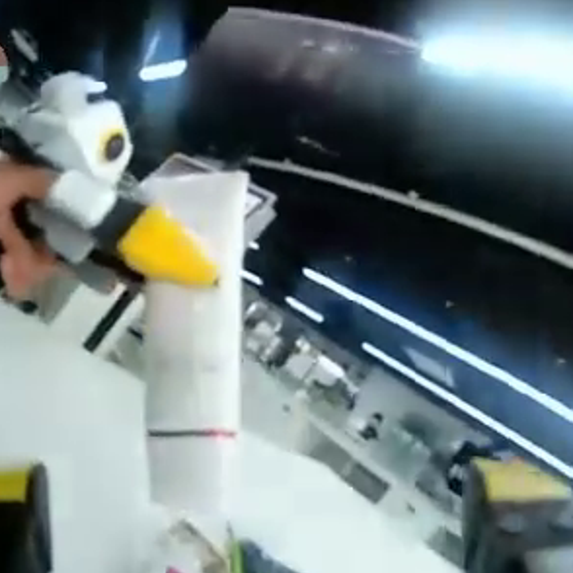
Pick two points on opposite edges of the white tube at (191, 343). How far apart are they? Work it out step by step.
Actual size ≈ 4.4 cm
Opposite edges: (145, 343), (238, 343)
Apparent size = 238 - 145 = 93 px
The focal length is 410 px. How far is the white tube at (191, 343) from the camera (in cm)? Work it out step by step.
Distance = focal length × actual size / apparent size = 410 × 4.4 / 93 = 19.4 cm
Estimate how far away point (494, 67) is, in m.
1.50
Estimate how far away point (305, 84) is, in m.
0.79
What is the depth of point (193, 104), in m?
0.94
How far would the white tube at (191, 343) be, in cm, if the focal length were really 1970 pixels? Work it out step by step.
Distance = focal length × actual size / apparent size = 1970 × 4.4 / 93 = 93.2 cm
